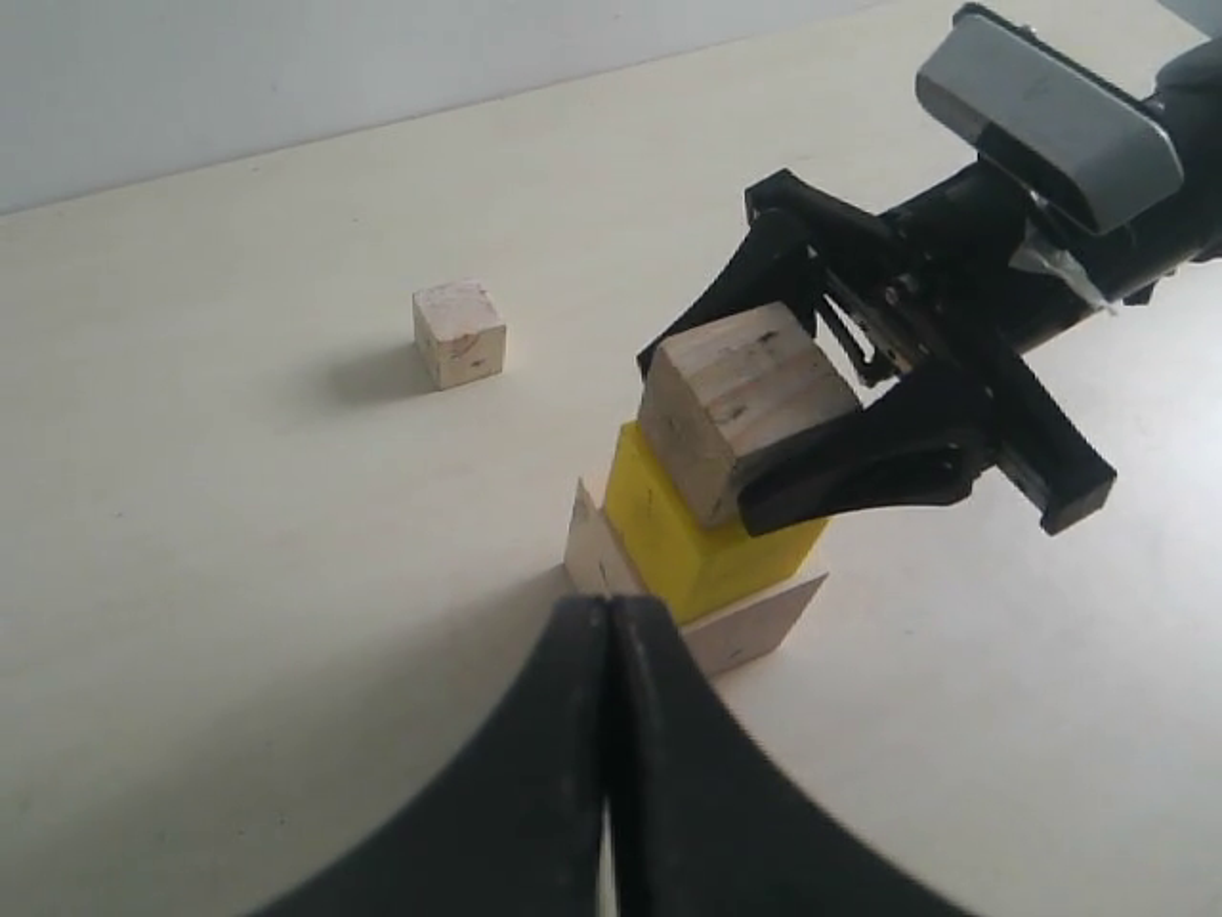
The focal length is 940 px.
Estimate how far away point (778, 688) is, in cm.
43.7
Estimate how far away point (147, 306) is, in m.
0.53
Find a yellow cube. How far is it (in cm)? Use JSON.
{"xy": [697, 568], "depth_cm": 32.3}
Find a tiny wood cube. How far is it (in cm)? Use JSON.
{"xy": [736, 383], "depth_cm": 29.6}
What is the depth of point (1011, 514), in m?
0.51
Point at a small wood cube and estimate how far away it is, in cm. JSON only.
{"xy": [461, 329], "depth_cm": 49.1}
